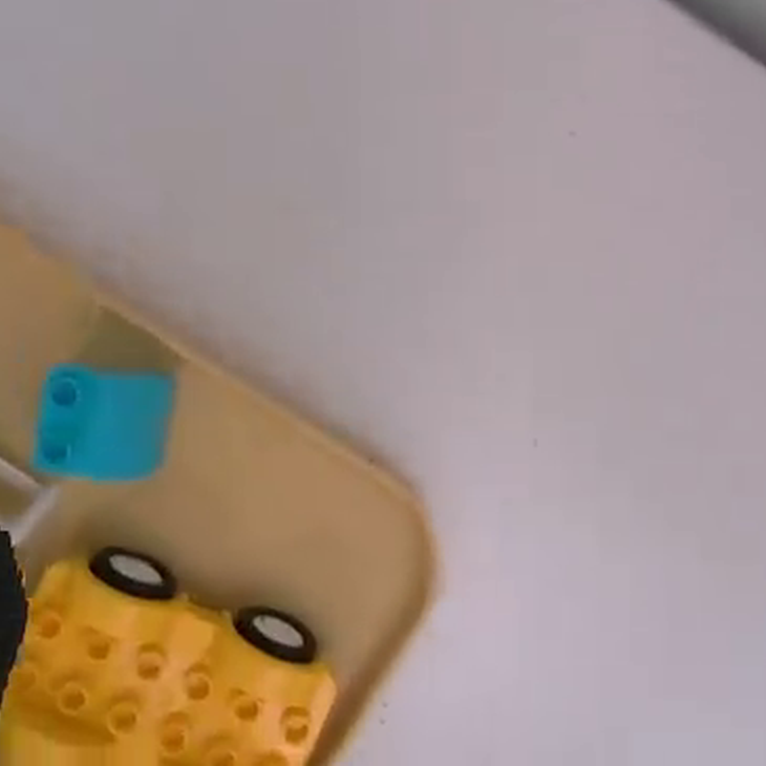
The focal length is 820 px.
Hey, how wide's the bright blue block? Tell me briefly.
Best guess: 4.0 centimetres.
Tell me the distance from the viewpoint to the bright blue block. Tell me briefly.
Close to 24.6 centimetres.
